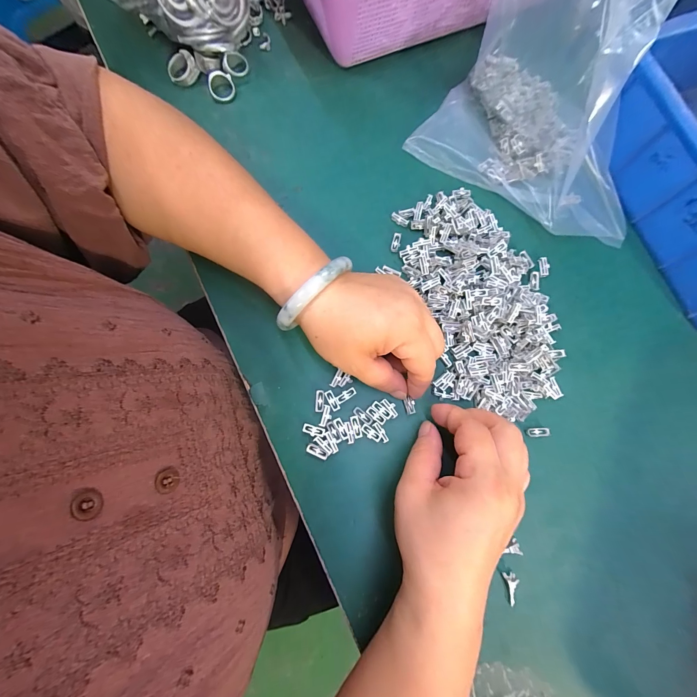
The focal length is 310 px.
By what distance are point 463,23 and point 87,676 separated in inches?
21.14

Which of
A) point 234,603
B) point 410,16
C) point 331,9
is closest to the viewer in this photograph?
point 234,603

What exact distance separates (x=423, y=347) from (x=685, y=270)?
0.246 meters

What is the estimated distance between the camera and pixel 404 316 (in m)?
0.185

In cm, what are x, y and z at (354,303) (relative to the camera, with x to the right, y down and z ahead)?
(0.3, -2.8, 18.9)

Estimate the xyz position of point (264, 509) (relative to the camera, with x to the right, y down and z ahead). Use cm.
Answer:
(-6.3, 12.0, 22.9)

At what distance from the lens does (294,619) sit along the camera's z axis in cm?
42.0

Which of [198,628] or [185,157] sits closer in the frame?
[198,628]

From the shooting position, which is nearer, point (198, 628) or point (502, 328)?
point (198, 628)

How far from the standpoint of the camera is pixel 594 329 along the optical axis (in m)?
0.258

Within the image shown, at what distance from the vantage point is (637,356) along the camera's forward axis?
256mm

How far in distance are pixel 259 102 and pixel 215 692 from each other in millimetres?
430

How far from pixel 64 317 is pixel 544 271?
338 mm

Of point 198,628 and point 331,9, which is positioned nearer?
point 198,628

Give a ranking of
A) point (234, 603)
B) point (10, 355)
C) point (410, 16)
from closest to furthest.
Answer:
point (10, 355), point (234, 603), point (410, 16)

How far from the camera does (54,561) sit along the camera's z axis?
13.3cm

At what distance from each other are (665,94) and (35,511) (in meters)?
0.460

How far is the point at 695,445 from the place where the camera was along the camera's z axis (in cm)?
24.0

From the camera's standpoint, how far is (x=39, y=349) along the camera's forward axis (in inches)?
5.89

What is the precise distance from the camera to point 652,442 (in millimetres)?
241

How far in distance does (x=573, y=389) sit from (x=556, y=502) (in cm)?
8.8

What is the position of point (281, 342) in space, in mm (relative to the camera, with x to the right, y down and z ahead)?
(-54, -5, 248)

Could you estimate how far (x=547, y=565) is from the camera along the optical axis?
22.3 centimetres
